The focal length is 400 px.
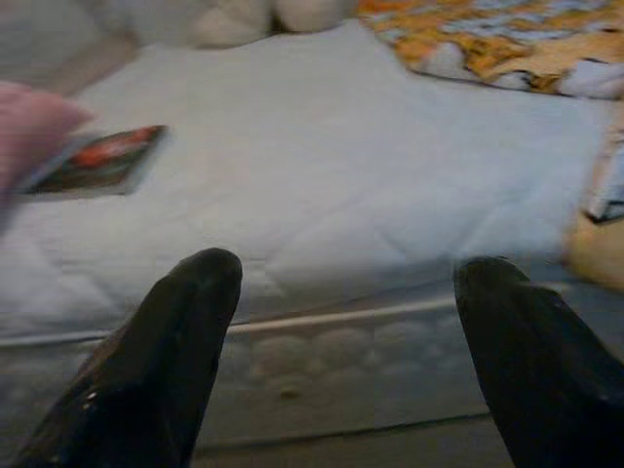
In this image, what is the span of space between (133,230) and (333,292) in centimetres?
24.5

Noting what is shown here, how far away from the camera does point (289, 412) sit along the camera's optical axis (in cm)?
49.5

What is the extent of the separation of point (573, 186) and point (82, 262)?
548mm

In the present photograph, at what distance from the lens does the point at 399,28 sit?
1094 millimetres

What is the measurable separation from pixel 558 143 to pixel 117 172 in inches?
22.65

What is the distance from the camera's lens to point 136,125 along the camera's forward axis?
2.371ft

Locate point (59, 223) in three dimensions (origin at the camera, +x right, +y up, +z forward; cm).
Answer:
(-31.2, 1.6, 48.1)

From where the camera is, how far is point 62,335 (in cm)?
42.7

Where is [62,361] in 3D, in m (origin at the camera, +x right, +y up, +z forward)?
(-0.280, -0.137, 0.437)

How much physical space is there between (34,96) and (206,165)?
0.295 metres

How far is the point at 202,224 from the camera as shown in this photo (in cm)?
45.7

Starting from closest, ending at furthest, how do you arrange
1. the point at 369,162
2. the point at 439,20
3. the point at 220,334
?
the point at 220,334
the point at 369,162
the point at 439,20

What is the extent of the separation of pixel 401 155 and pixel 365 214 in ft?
0.404

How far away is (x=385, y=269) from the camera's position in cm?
41.6

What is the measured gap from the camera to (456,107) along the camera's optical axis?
2.001 feet

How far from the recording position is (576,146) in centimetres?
47.4

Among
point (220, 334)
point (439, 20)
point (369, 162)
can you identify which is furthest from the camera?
point (439, 20)

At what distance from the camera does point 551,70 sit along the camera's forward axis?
61.4 centimetres

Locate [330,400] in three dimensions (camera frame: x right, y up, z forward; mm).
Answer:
(17, -200, 485)

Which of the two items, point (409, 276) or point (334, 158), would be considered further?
point (334, 158)

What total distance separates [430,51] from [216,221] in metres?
0.655

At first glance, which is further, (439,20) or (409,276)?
(439,20)

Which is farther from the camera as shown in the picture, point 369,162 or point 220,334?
point 369,162
